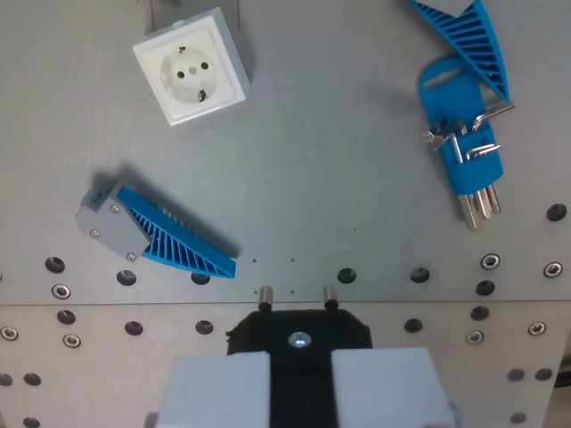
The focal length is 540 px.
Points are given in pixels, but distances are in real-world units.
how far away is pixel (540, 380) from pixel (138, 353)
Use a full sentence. The real-world distance between pixel (138, 353) and pixel (540, 380) is approximately 429 millimeters.
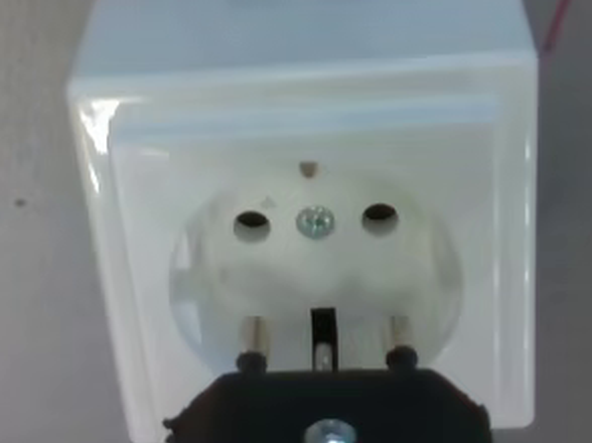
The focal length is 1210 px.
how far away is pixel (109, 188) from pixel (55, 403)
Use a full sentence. The real-world distance between pixel (55, 403) and pixel (109, 188) is approximately 94 millimeters.
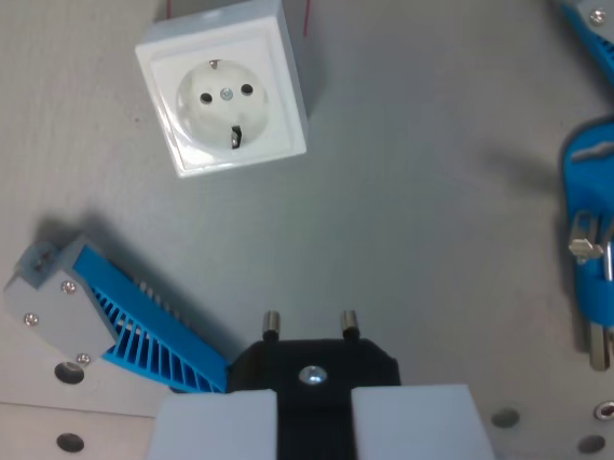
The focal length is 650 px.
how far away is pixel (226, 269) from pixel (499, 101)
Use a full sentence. The real-world distance between pixel (499, 101) and pixel (226, 269) is approximately 173 millimeters.
